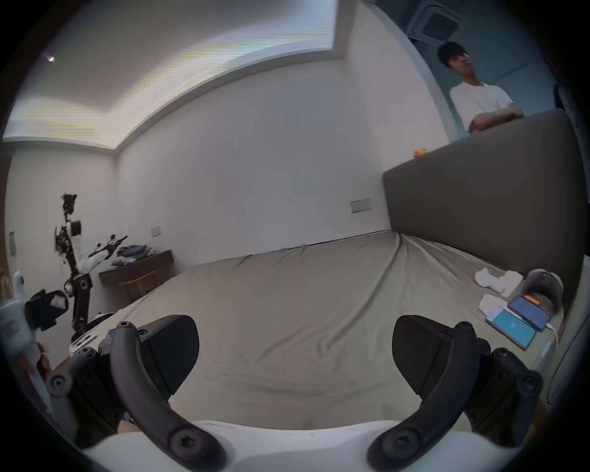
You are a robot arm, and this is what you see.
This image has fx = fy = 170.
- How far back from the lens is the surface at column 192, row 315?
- 642mm from the camera.
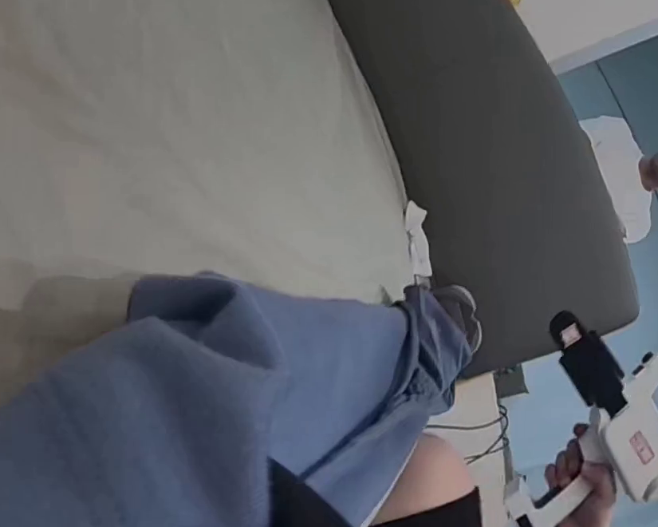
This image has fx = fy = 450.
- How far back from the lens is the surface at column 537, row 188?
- 1032mm from the camera.
